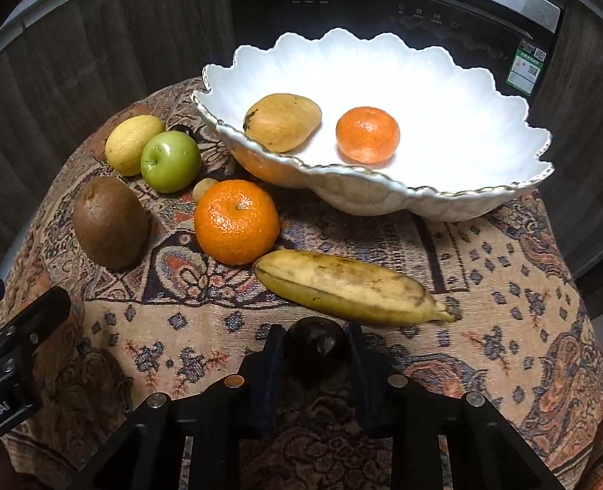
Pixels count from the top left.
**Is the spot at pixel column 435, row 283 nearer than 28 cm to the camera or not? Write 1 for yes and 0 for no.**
1

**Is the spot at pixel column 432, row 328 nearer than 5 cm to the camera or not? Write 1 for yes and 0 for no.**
0

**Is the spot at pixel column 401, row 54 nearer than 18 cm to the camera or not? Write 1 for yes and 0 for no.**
0

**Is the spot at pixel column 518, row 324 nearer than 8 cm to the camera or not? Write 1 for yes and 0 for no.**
0

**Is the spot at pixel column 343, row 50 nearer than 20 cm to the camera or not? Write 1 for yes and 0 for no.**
0

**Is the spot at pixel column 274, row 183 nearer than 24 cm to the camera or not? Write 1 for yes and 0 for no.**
1

